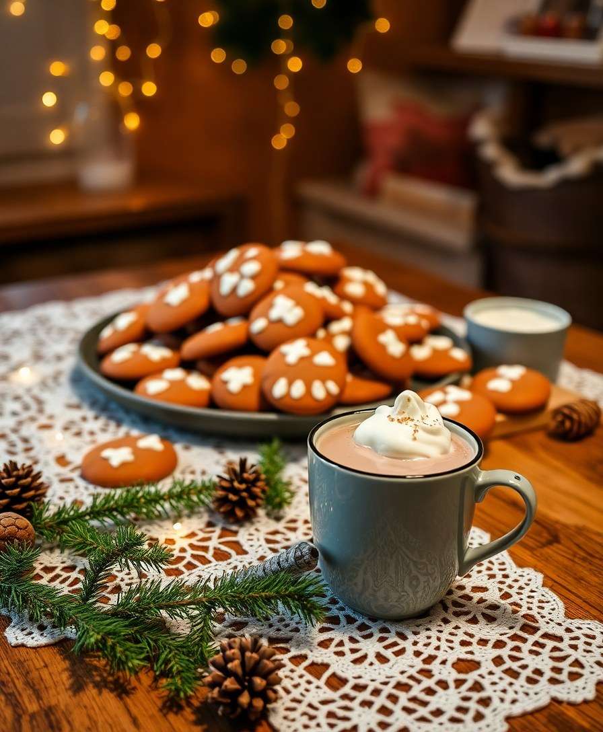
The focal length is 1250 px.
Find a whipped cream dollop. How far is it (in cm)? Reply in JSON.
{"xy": [405, 430], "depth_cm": 65.8}
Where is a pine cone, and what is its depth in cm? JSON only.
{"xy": [243, 678], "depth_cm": 61.0}
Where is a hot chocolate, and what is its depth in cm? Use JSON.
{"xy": [396, 441], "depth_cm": 65.5}
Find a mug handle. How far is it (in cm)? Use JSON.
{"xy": [513, 533], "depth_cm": 66.8}
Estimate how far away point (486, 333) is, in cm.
95.2
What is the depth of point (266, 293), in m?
0.922
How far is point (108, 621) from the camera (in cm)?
65.4
